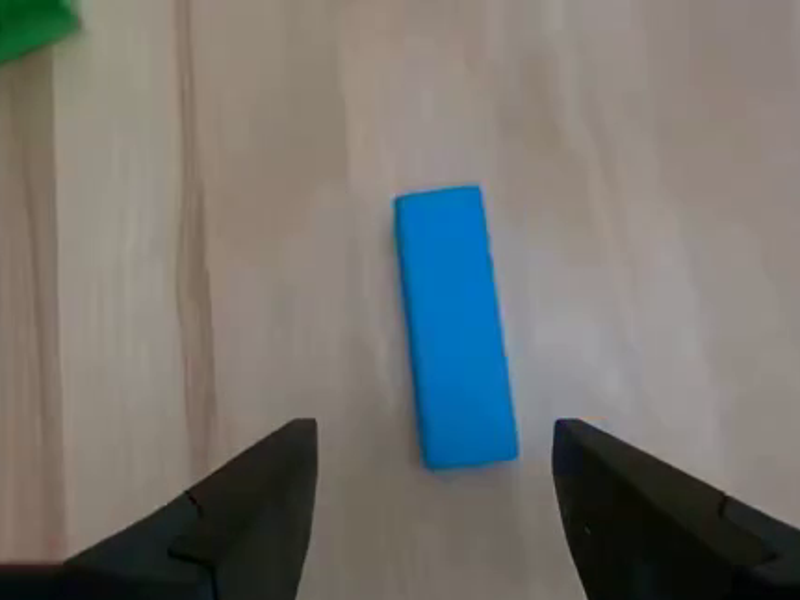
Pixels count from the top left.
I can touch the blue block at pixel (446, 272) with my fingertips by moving 1 centimetre right, 1 centimetre up and 6 centimetres forward.
